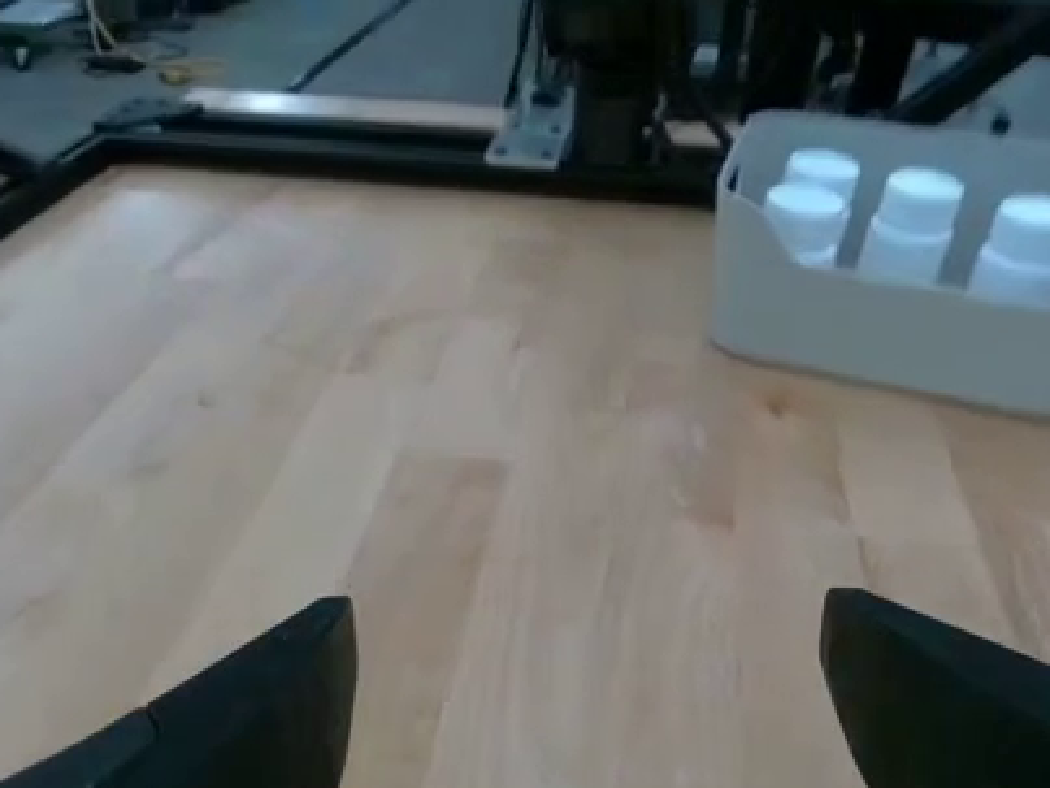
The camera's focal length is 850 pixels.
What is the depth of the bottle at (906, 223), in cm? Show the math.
Real span ≈ 3.8 cm
Opposite edges: (875, 214), (952, 238)
Span in the image = √((952 - 875)² + (238 - 214)²) = 81 px
Depth = focal length × real span / span in the image = 850 × 3.8 / 81 = 39.9 cm
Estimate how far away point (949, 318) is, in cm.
35.7
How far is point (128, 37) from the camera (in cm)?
385.7
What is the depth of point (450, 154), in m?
0.584
